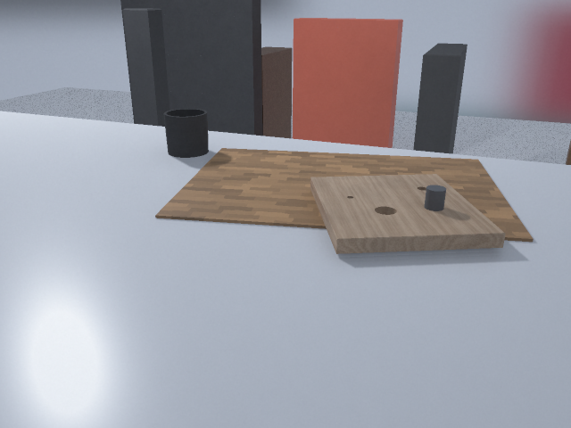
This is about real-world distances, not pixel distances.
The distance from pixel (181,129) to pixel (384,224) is 0.288 m.
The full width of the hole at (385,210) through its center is 0.017 m.
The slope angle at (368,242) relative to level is 88°.
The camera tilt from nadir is 67°.
